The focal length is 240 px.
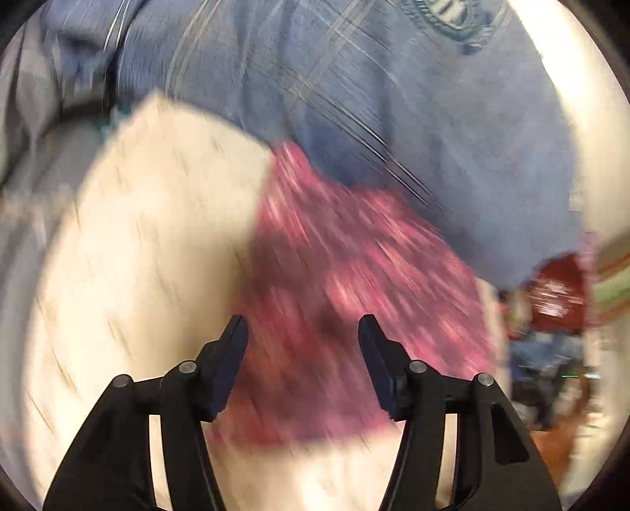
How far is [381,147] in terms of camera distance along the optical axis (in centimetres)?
28.8

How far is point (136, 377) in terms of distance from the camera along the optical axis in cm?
14.7

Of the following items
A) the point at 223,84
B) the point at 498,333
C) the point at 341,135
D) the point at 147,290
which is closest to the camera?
the point at 147,290

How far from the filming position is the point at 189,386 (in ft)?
0.215

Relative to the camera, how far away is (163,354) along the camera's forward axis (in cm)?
16.6

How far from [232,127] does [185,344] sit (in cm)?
25.6

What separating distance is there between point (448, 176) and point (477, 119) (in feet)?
0.348

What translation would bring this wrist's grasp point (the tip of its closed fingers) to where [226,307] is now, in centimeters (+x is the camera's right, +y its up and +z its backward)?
(-7.1, -0.9, -8.0)

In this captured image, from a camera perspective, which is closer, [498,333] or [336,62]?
[336,62]

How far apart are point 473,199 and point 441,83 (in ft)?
0.684

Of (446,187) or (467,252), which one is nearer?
(446,187)

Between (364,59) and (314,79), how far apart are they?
0.213 feet

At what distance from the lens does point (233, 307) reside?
0.701ft

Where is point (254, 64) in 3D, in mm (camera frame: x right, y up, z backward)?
(-58, 222, -206)

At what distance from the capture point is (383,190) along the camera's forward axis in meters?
0.341

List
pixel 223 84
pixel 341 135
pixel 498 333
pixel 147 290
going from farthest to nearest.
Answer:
pixel 498 333
pixel 341 135
pixel 223 84
pixel 147 290

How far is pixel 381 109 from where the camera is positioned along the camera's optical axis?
0.247m

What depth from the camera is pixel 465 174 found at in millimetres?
303

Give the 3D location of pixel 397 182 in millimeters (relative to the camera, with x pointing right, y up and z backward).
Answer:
(136, 113, -329)

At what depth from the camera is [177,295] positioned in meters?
0.189

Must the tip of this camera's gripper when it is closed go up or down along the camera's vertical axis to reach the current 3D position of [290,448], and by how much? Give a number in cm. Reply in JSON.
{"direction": "down", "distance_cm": 14.7}

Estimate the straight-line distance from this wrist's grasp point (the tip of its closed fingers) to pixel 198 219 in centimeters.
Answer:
15.7

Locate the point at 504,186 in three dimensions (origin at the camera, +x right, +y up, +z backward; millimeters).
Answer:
(355, 130, -308)

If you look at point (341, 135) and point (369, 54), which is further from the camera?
point (341, 135)

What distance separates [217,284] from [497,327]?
0.588 meters

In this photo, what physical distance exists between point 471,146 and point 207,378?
0.401 m

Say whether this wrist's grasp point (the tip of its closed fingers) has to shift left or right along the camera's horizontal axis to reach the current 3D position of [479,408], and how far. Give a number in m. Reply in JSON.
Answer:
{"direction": "right", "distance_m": 0.059}
